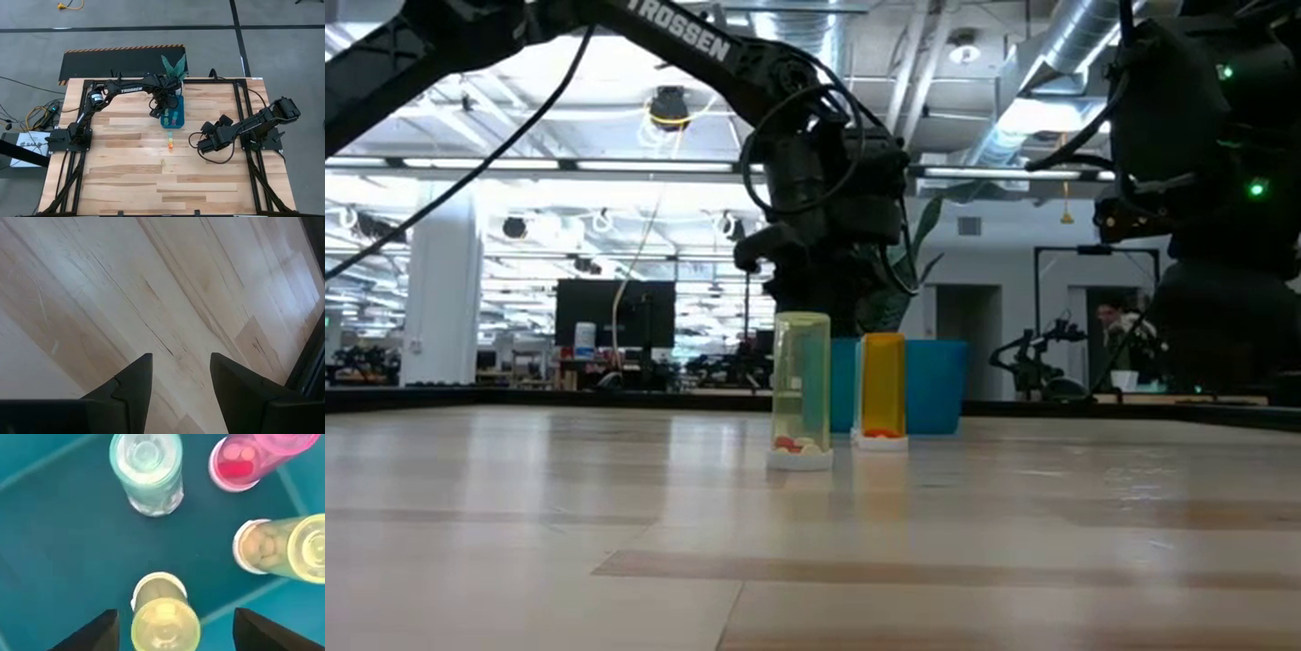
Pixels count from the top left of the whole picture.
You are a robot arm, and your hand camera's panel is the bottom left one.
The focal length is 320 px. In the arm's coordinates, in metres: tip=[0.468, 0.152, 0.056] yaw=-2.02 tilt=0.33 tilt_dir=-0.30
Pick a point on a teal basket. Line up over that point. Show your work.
Teal basket: pixel (29, 534)
Where the gripper would land: (180, 623)
Gap right in the picture ~ -0.073 m
Gap up in the picture ~ 0.035 m
Picture right, in the arm's axes = (cos(yaw), sin(yaw)) = (cos(-2.02), sin(-2.02)) = (-0.434, -0.901)
Picture up, in the arm's axes = (-sin(yaw), cos(yaw)) = (0.901, -0.434)
Move = gap right * picture right + gap up * picture up = -0.073 * (-0.434, -0.901) + 0.035 * (0.901, -0.434) = (0.063, 0.051) m
Target = tip + move = (0.468, 0.152) + (0.063, 0.051) = (0.531, 0.203) m
Length of the move = sqrt(0.063**2 + 0.051**2) = 0.081 m
Lined up before the move (within 0.02 m)? 0.081 >= 0.02, so no
